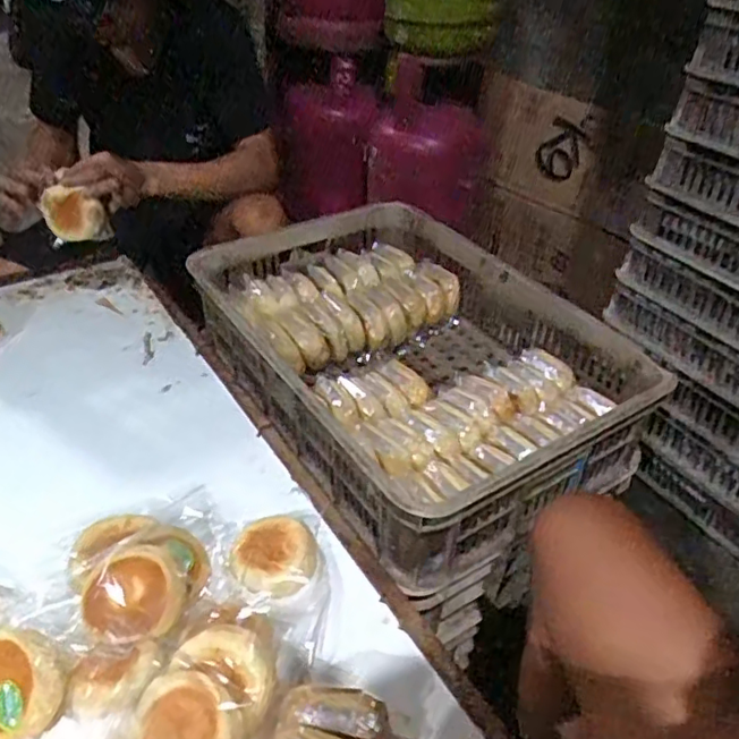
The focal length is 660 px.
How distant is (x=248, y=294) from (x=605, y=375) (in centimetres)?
56.3

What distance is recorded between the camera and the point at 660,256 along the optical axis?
1092 millimetres

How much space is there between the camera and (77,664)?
0.604 meters

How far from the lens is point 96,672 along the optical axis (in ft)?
1.945

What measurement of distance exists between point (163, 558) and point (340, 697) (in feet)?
0.684

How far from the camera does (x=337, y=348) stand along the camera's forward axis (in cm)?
101.7

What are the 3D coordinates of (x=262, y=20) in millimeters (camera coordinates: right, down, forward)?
(-188, -610, 1161)

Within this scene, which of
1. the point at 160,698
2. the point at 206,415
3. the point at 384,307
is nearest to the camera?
the point at 160,698

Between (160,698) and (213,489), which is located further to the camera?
(213,489)

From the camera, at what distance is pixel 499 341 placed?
1.091 metres

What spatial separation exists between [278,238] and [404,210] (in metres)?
0.221

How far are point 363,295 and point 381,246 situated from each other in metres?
0.150

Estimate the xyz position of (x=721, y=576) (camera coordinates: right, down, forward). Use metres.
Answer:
(0.599, 0.352, 1.128)

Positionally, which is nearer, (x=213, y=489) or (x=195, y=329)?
(x=213, y=489)

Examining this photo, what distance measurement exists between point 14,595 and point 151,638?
0.571ft

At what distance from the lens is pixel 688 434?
3.615 feet

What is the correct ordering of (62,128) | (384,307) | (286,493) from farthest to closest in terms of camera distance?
(62,128) → (384,307) → (286,493)

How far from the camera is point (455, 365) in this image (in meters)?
1.045

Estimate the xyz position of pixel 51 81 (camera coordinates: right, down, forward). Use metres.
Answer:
(-0.635, -0.576, 1.324)

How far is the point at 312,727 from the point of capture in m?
0.527

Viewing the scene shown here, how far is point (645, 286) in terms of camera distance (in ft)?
3.679

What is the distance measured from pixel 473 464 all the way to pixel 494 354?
31.6 cm

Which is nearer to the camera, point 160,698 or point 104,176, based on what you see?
point 160,698
